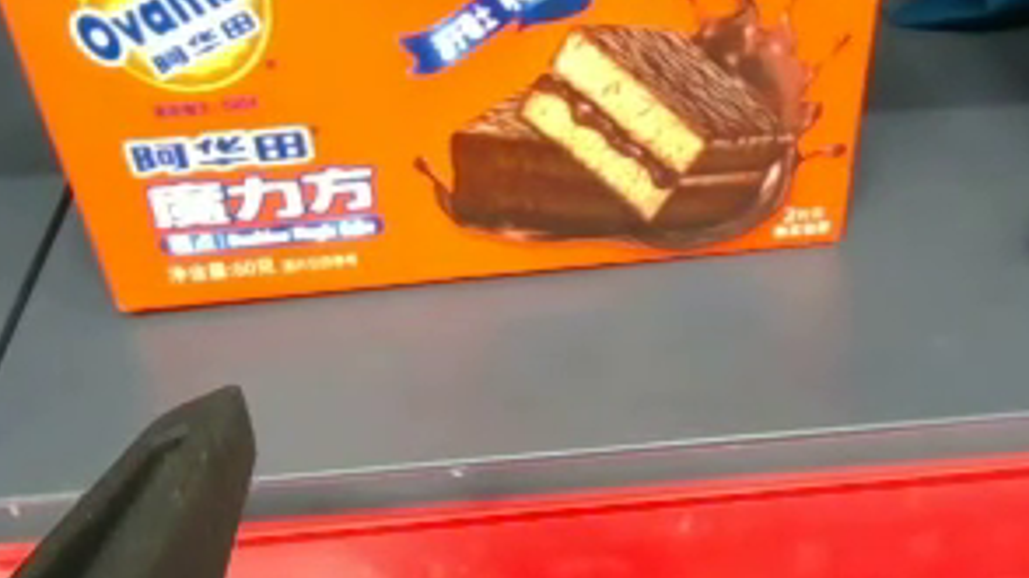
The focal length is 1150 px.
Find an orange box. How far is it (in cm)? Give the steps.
Pixel: (418, 57)
Edge pixels: (29, 73), (866, 73)
Size in pixels = 866 - 29 = 837 px
True size ≈ 20.4 cm
Distance = focal length * true size / size in pixels = 1150 * 20.4 / 837 = 28.0 cm
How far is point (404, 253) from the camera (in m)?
0.312
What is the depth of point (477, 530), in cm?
25.9
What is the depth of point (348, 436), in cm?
27.2
